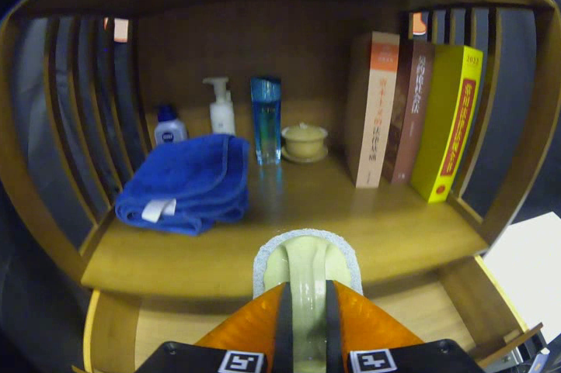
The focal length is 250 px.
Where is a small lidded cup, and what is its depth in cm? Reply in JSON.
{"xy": [304, 142], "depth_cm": 45.9}
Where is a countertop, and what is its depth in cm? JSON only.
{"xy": [239, 253], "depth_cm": 28.8}
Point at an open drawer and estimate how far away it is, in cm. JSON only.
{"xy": [425, 307], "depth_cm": 33.0}
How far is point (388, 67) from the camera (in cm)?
30.8
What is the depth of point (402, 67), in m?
0.33
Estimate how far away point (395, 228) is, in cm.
33.3
